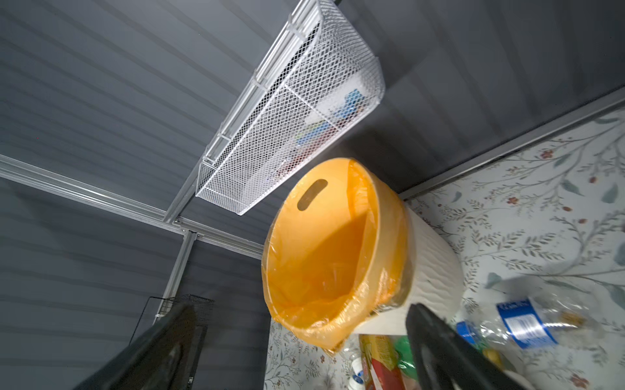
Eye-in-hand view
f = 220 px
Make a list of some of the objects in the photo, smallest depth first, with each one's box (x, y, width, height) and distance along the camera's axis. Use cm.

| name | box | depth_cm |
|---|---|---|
| white wire basket | [196, 0, 189, 215] | 25.0 |
| clear plastic bottle | [456, 290, 147, 59] | 29.9 |
| green plastic bottle | [394, 336, 24, 44] | 40.3 |
| red and yellow carton | [359, 335, 46, 55] | 40.6 |
| orange plastic bag | [262, 158, 150, 192] | 49.7 |
| clear plastic bottle | [339, 334, 24, 50] | 54.4 |

